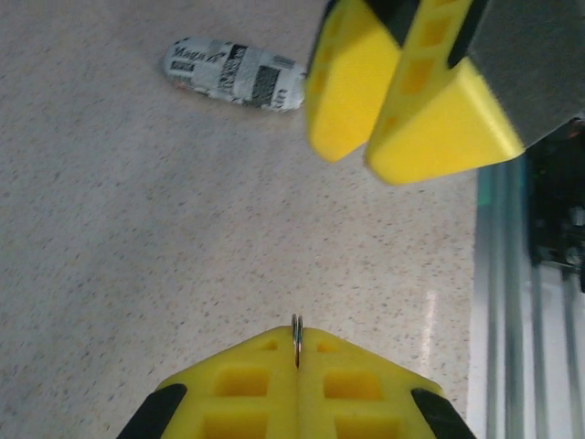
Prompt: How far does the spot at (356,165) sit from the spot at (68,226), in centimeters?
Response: The 3D distance between the spot at (68,226) and the spot at (356,165) comes to 28.8cm.

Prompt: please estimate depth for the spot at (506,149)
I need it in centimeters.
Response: The estimated depth of the spot at (506,149) from the camera is 9.2cm.

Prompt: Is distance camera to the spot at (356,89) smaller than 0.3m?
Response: Yep

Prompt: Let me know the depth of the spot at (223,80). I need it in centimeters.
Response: Seen from the camera, the spot at (223,80) lies at a depth of 37.7cm.

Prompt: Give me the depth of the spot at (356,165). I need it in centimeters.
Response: The spot at (356,165) lies at roughly 37.8cm from the camera.

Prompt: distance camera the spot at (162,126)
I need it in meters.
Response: The spot at (162,126) is at a depth of 0.383m.

